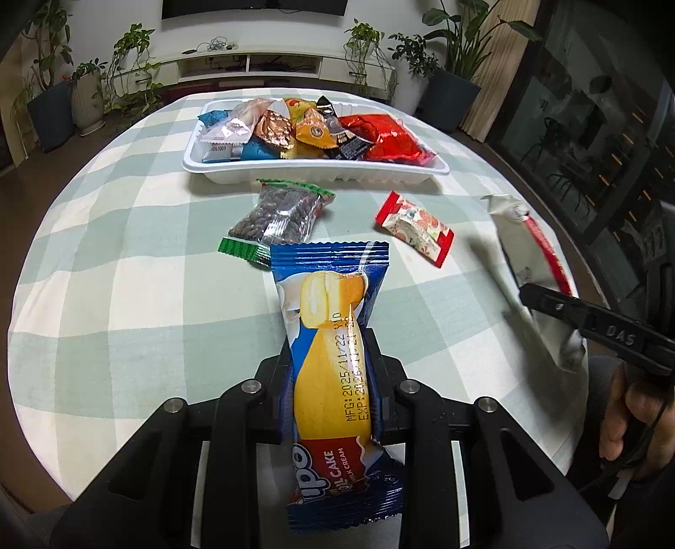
what depth is the white tray located at (317, 171) at
I need it in cm. 22.0 cm.
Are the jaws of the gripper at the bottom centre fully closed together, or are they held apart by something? Partly open, held apart by an item
Distance of the low white cabinet located at (253, 63) from the lens (cm)? It's 136.5 cm away.
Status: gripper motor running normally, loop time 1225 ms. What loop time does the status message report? 1225 ms
Does the round table located at (127, 275) lie beyond 30 cm of the camera? (yes/no) No
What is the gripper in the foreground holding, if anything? A blue and yellow packaged cake
Can you tell how far the point at (370, 353) is from the camera (cm)? About 9.7 cm from the camera.
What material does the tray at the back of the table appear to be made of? White plastic
